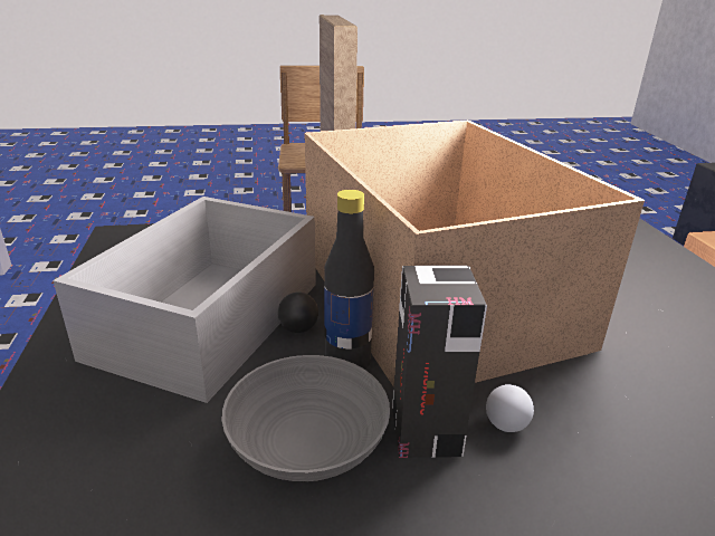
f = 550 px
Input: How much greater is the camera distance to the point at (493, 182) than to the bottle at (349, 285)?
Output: The distance from the camera to the point at (493, 182) exceeds that to the bottle at (349, 285) by 28.7 cm.
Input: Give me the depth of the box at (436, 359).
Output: The box at (436, 359) sits 52.4 cm from the camera.
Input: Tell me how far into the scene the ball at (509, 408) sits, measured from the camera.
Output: Seen from the camera, the ball at (509, 408) lies at a depth of 59.5 cm.
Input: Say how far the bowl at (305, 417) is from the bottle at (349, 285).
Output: The vector from the bowl at (305, 417) to the bottle at (349, 285) has a length of 15.8 cm.
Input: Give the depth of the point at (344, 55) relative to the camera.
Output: The scene depth at the point at (344, 55) is 177.7 cm.
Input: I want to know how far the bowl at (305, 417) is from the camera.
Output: From the viewpoint of this photo, the bowl at (305, 417) is 63.0 cm away.
